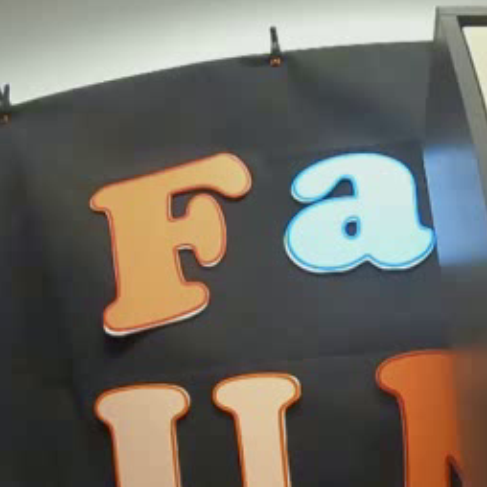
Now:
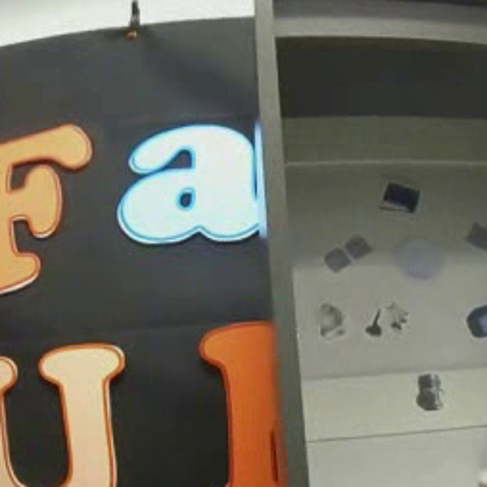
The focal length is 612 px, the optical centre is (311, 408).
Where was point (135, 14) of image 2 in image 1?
[274, 40]
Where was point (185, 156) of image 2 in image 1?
[346, 184]
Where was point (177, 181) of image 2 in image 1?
[341, 209]
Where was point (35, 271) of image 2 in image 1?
[204, 300]
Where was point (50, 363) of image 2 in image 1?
[224, 391]
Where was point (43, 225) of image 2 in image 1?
[208, 253]
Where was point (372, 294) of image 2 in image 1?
out of view
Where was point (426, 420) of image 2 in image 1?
out of view
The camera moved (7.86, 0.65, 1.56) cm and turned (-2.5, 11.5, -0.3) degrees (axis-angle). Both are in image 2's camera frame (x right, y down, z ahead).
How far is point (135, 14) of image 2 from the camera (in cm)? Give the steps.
In image 1: (274, 40)
Lens distortion: too large to triangulate
Depth: about 90.1 cm
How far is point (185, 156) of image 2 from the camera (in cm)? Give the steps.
In image 1: (346, 184)
Lens distortion: too large to triangulate
Depth: about 90.3 cm
